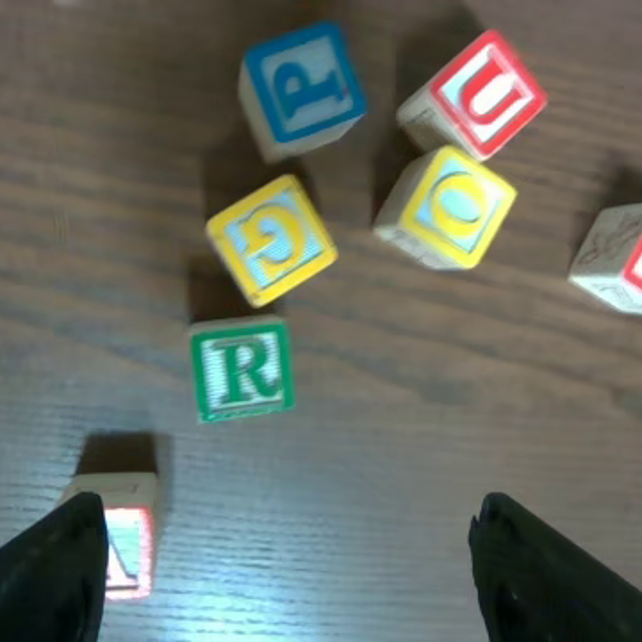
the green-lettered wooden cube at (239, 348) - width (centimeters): 2.9
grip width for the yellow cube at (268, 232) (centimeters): 3.1
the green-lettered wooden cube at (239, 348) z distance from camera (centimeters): 17.6
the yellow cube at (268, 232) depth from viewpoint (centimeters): 17.4
